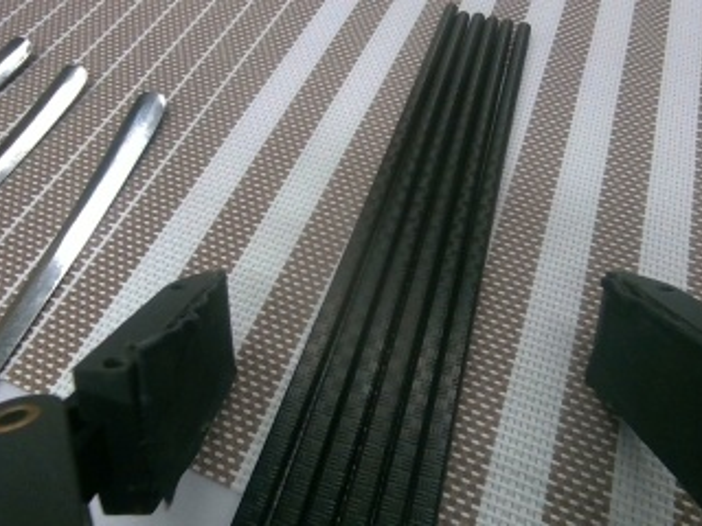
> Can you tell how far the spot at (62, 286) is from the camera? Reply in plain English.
Relative to the camera, the spot at (62, 286) sits at a depth of 0.117 m.
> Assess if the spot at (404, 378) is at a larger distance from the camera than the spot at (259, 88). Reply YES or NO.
NO.
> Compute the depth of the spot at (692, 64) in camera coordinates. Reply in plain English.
The distance between the lens and the spot at (692, 64) is 0.146 m.
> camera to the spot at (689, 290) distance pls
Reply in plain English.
The scene depth at the spot at (689, 290) is 0.109 m.
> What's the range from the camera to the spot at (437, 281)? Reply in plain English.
In this image, the depth of the spot at (437, 281) is roughly 0.108 m.
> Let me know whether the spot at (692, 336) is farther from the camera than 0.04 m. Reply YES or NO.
YES.
